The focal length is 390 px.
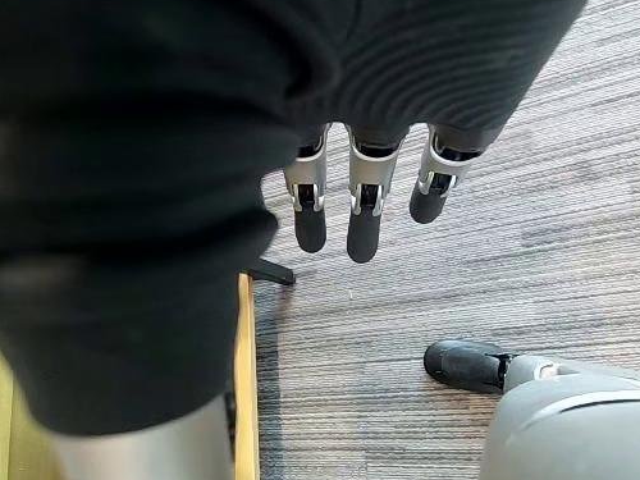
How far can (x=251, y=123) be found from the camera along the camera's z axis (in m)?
0.05

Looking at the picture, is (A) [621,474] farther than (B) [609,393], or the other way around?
(B) [609,393]

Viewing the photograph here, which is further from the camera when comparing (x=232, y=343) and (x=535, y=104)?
(x=535, y=104)

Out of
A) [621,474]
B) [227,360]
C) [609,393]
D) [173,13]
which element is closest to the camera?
[173,13]

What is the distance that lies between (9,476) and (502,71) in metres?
0.38

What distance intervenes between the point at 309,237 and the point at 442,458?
0.48 metres

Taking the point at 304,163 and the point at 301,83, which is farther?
the point at 304,163

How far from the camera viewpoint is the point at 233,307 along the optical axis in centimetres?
6.2

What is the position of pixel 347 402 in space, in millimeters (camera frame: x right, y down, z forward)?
(42, 248, 576)

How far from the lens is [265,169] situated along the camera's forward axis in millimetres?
57

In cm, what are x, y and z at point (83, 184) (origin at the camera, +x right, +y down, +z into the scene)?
(-2.6, -0.6, 4.4)

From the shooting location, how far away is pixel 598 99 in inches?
20.59

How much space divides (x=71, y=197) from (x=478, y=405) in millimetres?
564

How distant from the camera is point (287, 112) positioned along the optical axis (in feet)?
0.18

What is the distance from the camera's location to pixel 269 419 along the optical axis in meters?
0.62

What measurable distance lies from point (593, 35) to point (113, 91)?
700 mm

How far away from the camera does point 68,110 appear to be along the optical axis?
0.04 metres

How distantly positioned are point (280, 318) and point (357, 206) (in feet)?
1.73

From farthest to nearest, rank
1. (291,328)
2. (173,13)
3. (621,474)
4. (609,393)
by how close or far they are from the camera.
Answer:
(291,328) → (609,393) → (621,474) → (173,13)

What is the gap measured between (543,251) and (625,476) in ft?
1.56

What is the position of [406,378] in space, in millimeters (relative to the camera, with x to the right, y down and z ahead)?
(125, 201, 548)

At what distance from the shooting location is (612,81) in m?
0.52

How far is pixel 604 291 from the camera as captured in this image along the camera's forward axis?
0.47 meters
